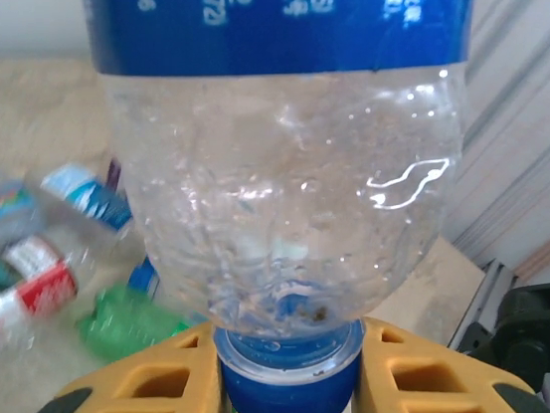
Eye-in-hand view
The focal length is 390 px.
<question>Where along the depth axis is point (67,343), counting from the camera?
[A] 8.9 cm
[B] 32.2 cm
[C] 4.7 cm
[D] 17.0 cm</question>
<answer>[B]</answer>
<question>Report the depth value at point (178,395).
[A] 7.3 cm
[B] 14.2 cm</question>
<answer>[A]</answer>
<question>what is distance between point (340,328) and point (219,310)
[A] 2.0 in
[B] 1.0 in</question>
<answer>[B]</answer>
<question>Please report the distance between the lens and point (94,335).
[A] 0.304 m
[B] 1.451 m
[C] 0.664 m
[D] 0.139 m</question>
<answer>[A]</answer>
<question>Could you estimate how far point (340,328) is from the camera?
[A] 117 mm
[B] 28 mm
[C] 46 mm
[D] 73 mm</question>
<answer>[D]</answer>
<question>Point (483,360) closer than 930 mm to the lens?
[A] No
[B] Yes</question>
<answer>[B]</answer>
